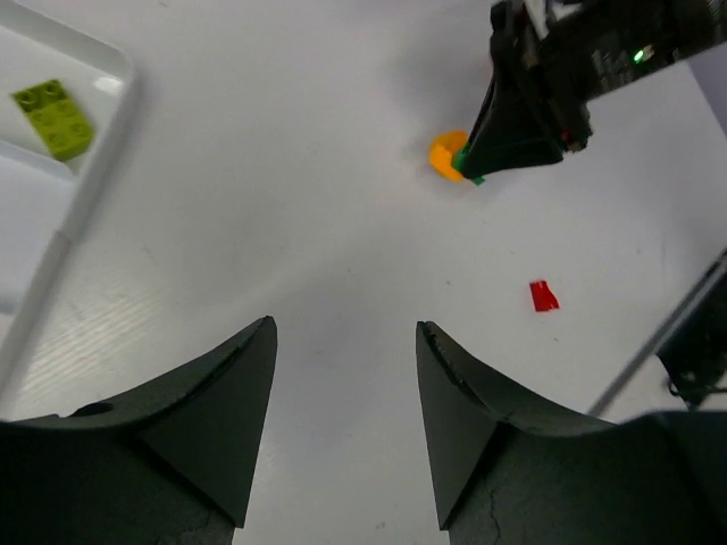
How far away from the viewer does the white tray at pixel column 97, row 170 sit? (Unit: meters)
About 0.31 m.
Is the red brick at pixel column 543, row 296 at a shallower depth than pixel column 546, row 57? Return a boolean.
False
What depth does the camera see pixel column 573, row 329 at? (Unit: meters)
About 0.49 m.
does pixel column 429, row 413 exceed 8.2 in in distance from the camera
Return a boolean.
False
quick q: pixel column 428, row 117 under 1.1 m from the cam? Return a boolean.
True
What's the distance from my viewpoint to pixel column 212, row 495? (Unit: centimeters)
About 9 cm.
